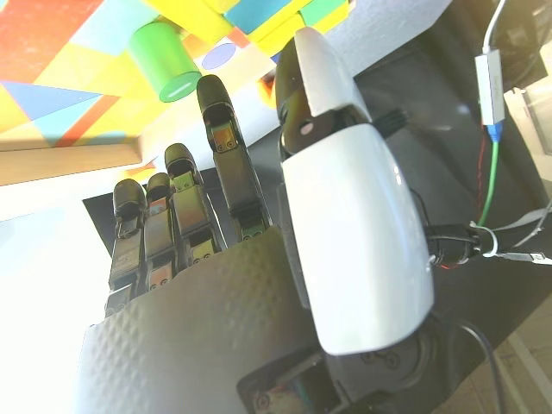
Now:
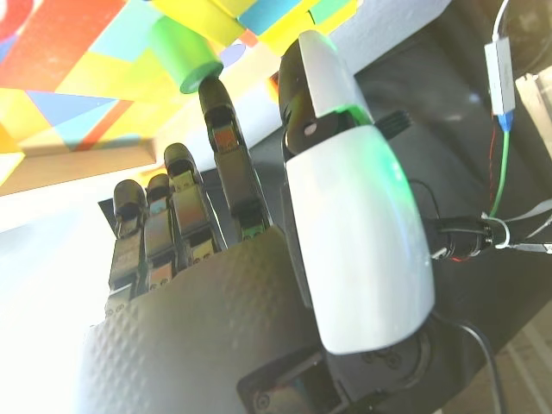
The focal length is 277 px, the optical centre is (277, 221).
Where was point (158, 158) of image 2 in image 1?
[144, 156]
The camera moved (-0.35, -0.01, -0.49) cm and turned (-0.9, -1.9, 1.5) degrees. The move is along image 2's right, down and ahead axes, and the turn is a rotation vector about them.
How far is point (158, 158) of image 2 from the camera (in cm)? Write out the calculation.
Same point in image 1: (144, 156)
Lens distortion: small
Without the rotation = (144, 156) rotated by (0.9, 1.9, -1.5) degrees = (153, 156)
Shift in x = 153 - 158 = -5 px, too small to triangulate
Estimated depth: about 27.5 cm
